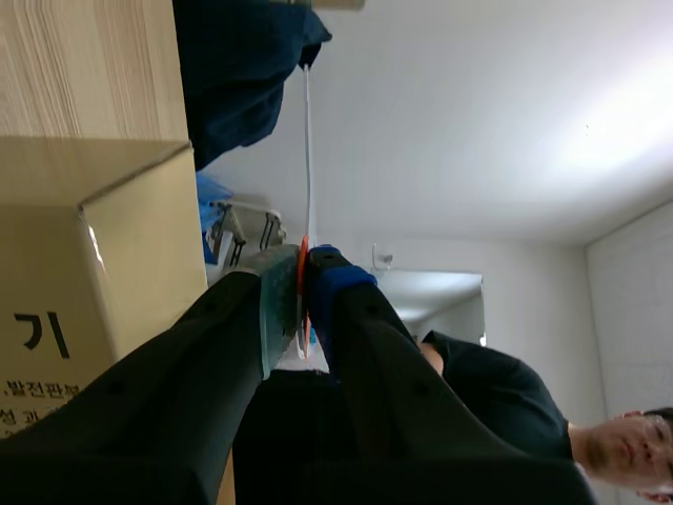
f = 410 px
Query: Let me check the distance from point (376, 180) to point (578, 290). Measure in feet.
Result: 4.7 ft
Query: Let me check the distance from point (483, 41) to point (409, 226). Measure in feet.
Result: 4.3 ft
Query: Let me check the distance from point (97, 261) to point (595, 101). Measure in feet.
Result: 5.0 ft
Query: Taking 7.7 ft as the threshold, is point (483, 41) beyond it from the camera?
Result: no
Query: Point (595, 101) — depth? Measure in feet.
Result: 4.2 ft
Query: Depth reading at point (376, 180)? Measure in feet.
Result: 6.1 ft
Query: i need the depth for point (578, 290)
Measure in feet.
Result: 7.8 ft
